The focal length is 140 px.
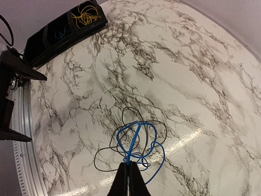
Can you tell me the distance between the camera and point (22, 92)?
1.524 ft

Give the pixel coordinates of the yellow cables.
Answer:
(86,14)

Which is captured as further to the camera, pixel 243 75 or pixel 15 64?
pixel 243 75

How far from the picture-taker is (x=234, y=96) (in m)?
0.264

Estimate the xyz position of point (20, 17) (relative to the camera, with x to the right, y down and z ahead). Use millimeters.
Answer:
(-552, -415, 503)

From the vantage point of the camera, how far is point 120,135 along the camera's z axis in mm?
298

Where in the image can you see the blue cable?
(133, 143)

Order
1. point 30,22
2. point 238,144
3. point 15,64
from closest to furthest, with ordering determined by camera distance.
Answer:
point 15,64 → point 238,144 → point 30,22

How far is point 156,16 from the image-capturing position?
0.451 metres

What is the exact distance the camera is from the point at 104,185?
0.837ft

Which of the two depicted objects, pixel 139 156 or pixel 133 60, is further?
pixel 133 60

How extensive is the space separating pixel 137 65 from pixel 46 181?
40.1 centimetres

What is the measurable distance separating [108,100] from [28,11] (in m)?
0.662

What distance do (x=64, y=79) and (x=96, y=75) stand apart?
4.64 inches

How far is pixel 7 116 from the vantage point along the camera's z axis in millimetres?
180

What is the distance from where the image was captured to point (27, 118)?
0.393m

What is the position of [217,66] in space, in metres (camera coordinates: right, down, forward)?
(0.235, -0.080, 0.310)

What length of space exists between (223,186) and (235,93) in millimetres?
212

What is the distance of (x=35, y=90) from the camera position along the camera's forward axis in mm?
441
